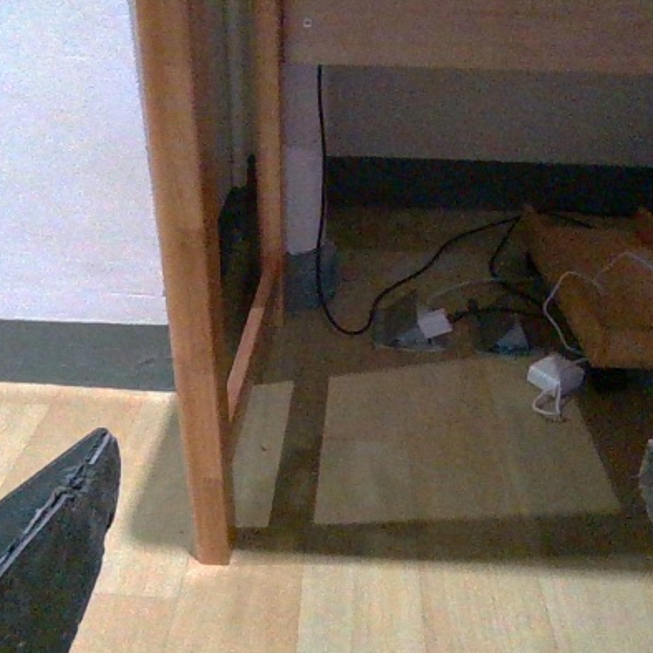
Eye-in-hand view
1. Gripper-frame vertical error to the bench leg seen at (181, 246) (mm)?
down 131mm
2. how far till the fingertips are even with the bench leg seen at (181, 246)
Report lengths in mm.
384mm
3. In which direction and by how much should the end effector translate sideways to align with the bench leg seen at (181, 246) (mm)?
left 113mm
